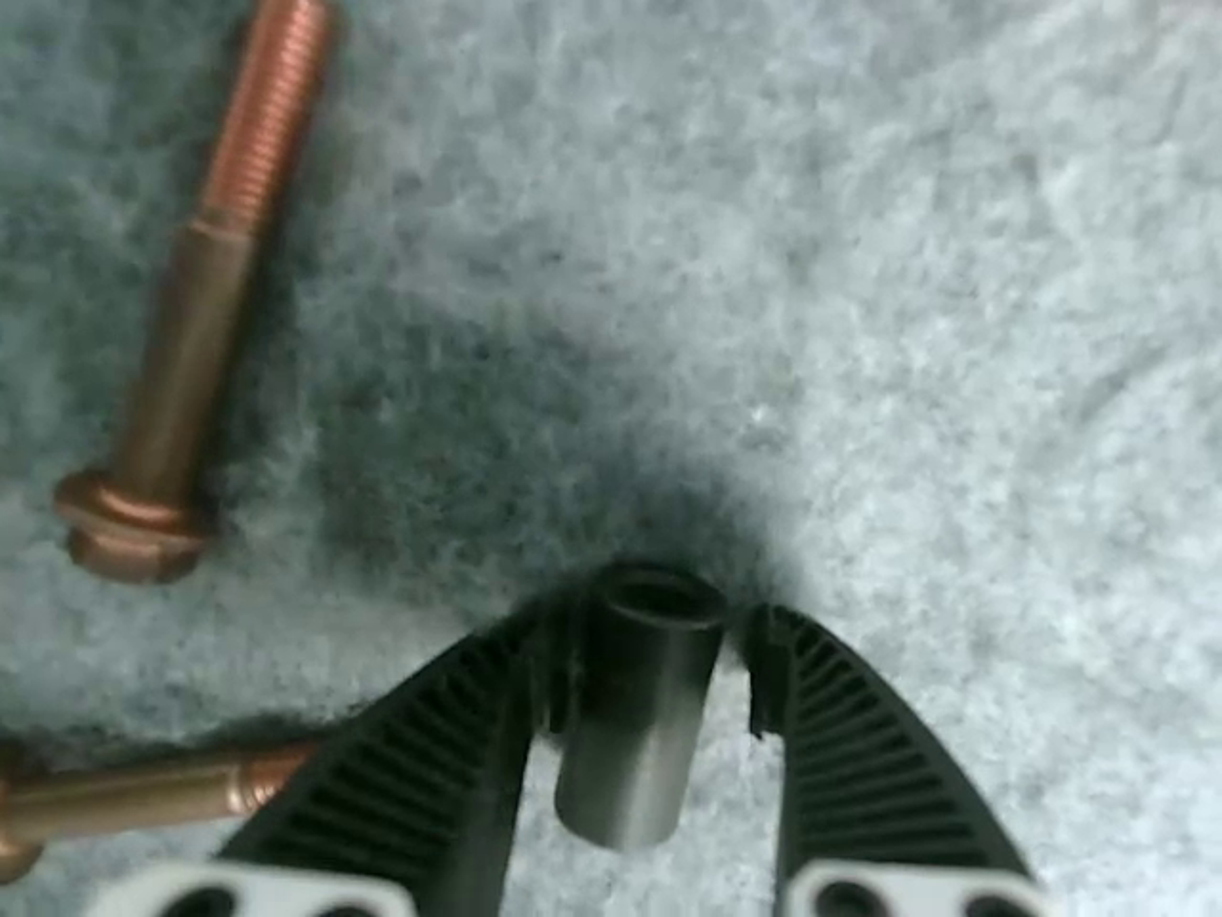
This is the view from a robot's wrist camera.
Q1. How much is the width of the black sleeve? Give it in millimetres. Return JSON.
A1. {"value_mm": 16}

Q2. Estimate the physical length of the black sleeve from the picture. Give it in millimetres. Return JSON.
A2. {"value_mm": 36}

